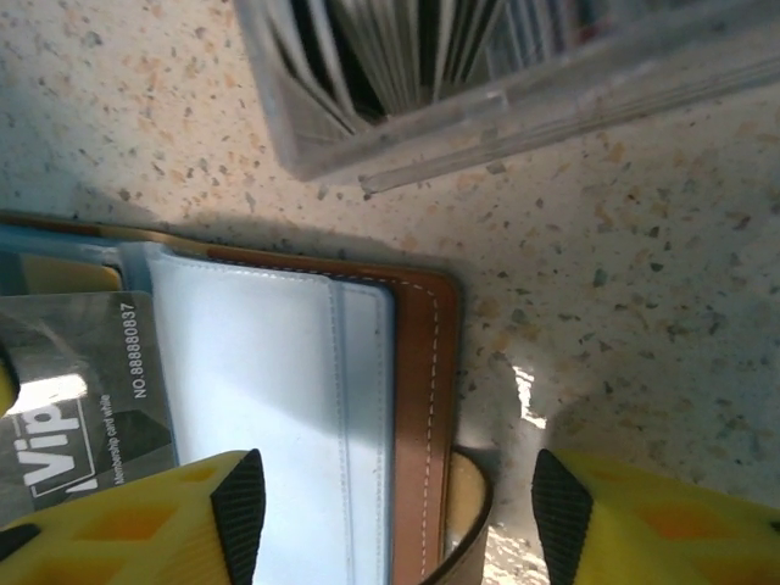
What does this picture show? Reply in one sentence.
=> A gripper with yellow and black fingers is above a brown and light blue wallet holding a grey card, next to a clear plastic container of thin, flat items on a speckled surface.
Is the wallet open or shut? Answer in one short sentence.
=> The wallet is open.
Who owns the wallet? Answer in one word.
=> Unknown
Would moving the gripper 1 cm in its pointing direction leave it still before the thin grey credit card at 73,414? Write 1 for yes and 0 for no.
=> 1
